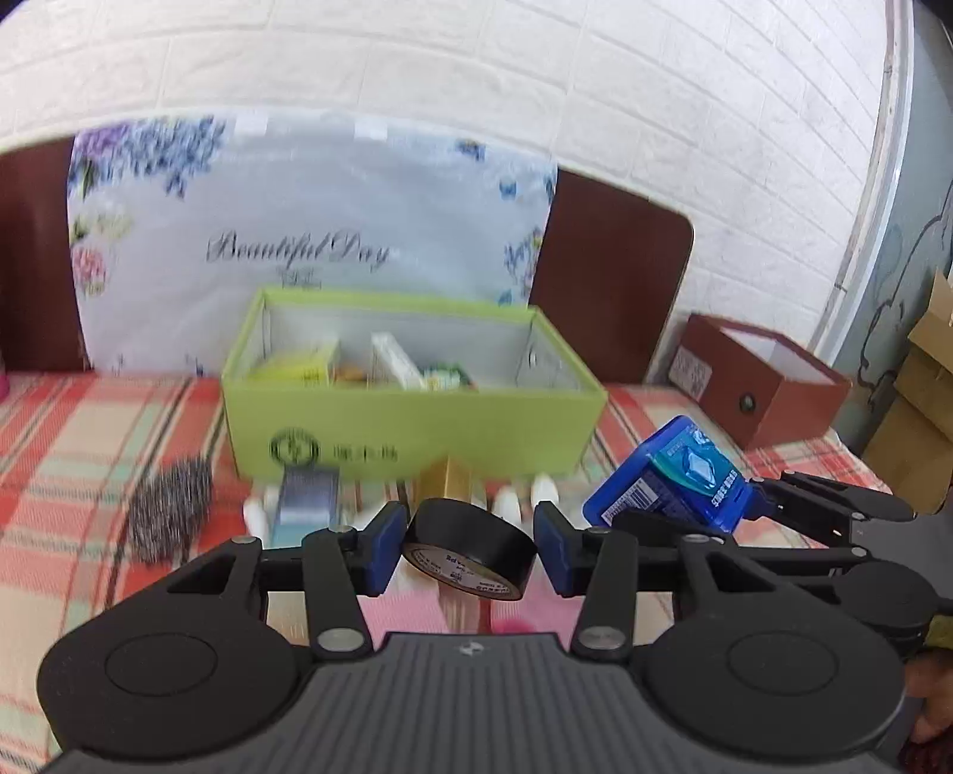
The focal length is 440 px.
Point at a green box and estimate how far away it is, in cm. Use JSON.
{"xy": [411, 411], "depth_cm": 29.2}
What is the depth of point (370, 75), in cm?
31.3
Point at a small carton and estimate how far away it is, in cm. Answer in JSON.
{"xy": [305, 487], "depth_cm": 26.7}
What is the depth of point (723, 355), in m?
0.504
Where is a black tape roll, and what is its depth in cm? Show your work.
Pixel: (467, 546)
Endpoints: (409, 525), (531, 572)
Size in the image = √((531 − 409)² + (572 − 525)²) = 131 px
Actual size ≈ 4.2 cm
Depth = focal length × actual size / size in the image = 440 × 4.2 / 131 = 14.1 cm
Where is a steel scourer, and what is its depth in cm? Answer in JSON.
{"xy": [170, 505], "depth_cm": 22.0}
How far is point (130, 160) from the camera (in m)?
0.260
